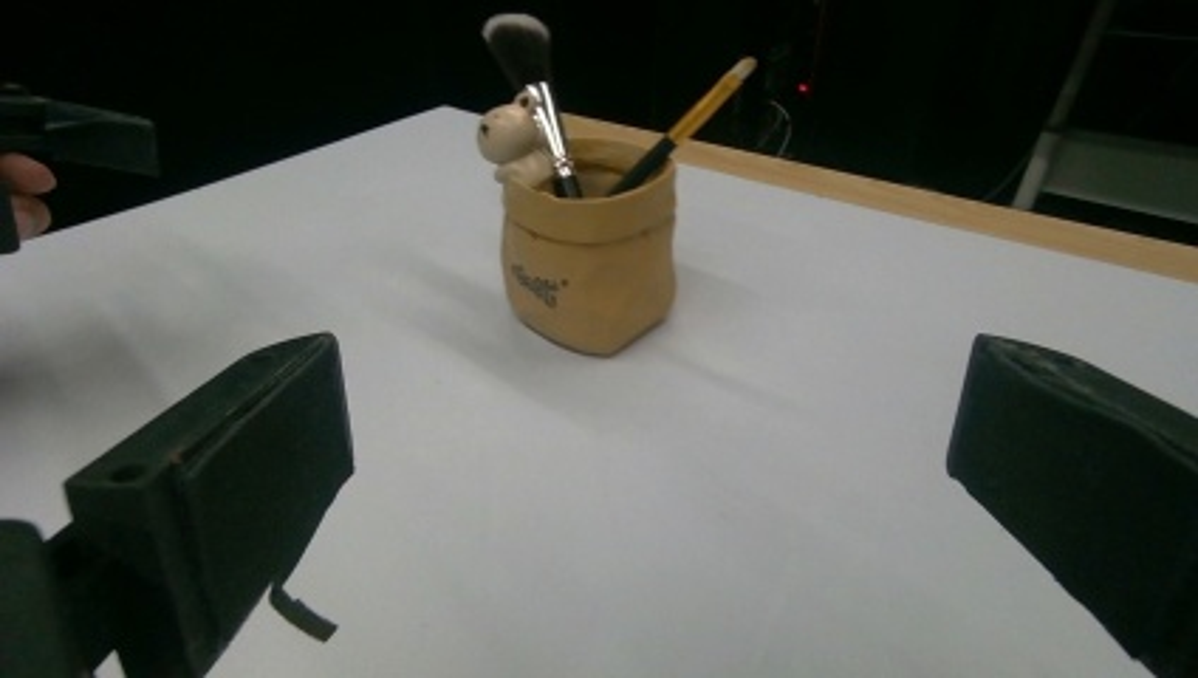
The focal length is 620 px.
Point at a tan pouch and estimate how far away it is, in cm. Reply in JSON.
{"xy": [589, 247], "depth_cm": 24.7}
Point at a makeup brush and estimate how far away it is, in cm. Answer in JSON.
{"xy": [512, 32], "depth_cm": 27.5}
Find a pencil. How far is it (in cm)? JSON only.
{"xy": [724, 88], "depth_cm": 24.3}
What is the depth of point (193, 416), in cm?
6.3
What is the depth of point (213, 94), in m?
0.965
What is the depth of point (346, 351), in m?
0.296
